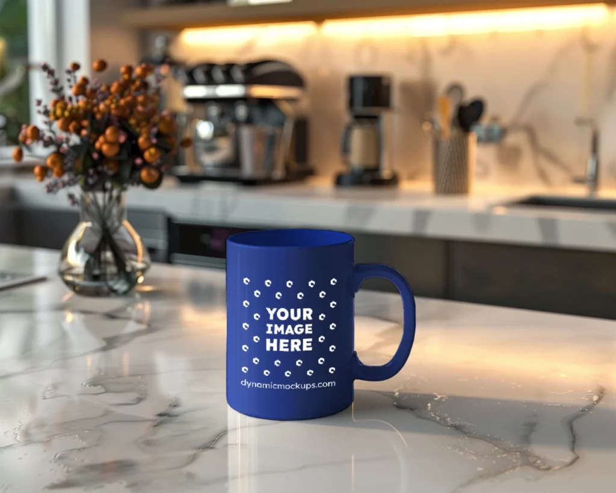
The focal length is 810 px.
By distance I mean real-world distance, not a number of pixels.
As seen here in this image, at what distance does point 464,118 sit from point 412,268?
1.80ft

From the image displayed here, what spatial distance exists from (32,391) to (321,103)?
88.5 inches

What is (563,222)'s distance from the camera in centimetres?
184

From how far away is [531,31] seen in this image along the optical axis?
2.46 metres

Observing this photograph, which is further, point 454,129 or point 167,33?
point 167,33

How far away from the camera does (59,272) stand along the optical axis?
1.11 meters

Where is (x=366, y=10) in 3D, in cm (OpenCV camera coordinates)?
(17, -71, 244)

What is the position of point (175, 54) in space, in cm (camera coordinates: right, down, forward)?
(-51, -74, 316)

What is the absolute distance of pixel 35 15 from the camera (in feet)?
10.0

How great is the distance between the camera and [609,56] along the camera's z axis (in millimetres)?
2365

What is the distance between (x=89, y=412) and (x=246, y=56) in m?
2.46

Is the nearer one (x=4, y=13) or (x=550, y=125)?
(x=550, y=125)

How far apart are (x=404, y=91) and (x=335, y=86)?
0.86 ft

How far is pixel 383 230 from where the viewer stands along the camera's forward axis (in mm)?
2088

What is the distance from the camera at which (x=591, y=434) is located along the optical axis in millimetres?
630

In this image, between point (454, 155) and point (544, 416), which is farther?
point (454, 155)

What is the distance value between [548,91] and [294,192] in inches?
32.7

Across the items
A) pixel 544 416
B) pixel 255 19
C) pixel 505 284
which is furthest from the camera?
pixel 255 19

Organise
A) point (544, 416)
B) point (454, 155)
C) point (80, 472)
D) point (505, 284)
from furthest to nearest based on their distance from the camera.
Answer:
1. point (454, 155)
2. point (505, 284)
3. point (544, 416)
4. point (80, 472)

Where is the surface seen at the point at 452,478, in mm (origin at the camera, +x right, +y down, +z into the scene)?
(97, 157, 550)

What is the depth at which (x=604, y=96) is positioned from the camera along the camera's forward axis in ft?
7.84

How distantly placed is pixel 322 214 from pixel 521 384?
1443 mm

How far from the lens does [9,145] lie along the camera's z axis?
10.0 feet
